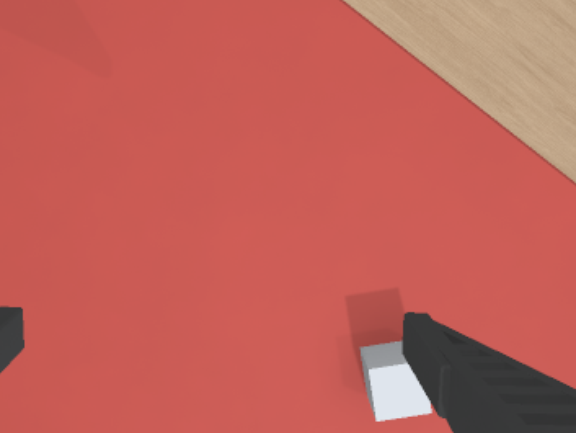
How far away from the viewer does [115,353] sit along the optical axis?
420 millimetres

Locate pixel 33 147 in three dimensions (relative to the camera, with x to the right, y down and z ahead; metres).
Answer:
(-0.168, -0.045, 0.393)

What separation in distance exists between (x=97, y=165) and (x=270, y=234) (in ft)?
0.404

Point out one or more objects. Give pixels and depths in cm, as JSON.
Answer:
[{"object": "block", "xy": [392, 383], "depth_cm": 39.3}]

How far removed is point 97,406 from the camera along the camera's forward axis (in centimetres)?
42.7

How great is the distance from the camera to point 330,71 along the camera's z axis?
0.392 m

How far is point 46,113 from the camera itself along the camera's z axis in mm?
390

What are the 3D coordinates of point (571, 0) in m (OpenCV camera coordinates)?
(0.454, -0.346, 0.995)

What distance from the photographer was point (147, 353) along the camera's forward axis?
421 mm

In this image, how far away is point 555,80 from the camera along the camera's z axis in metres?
1.016

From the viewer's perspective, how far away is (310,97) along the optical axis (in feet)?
1.294

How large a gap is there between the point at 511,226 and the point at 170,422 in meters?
0.268

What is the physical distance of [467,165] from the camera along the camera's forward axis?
0.406m
